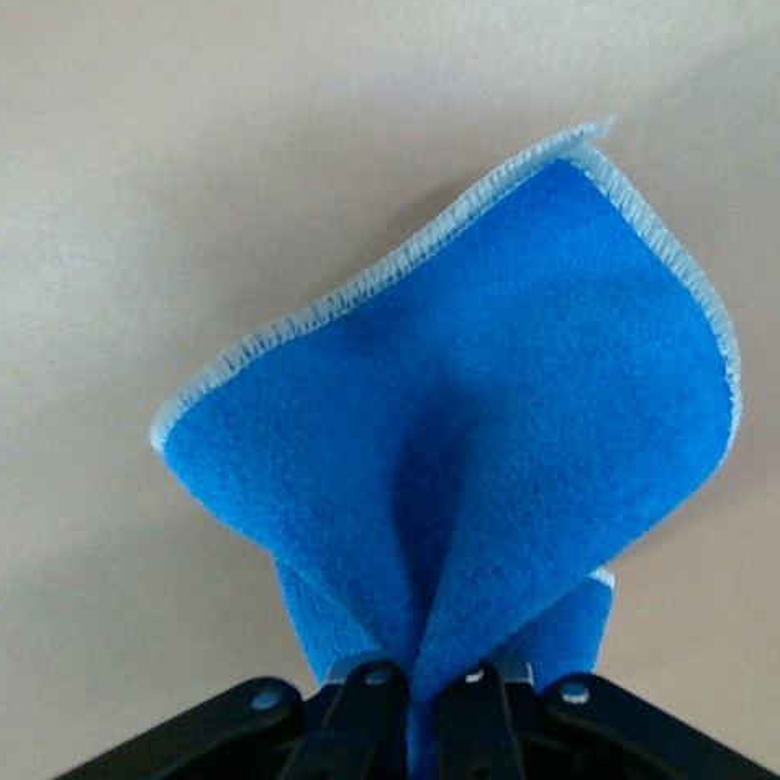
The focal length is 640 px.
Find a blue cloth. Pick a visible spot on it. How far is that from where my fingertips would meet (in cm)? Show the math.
Where the fingertips would meet: at (440, 620), depth ≈ 16.4 cm
Blue cloth: at (448, 439), depth ≈ 17.2 cm
Ahead = object depth - fingertip depth = 17.2 - 16.4 = 0.8 cm
Right of the fingertips ≈ 0.2 cm
Down from the fingertips ≈ -4.6 cm
Total distance = √(ahead² + right² + down²) = √(0.8² + 0.2² + (-4.6)²) = 4.7 cm
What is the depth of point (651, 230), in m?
0.219
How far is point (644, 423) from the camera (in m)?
0.151
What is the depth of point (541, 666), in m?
0.159
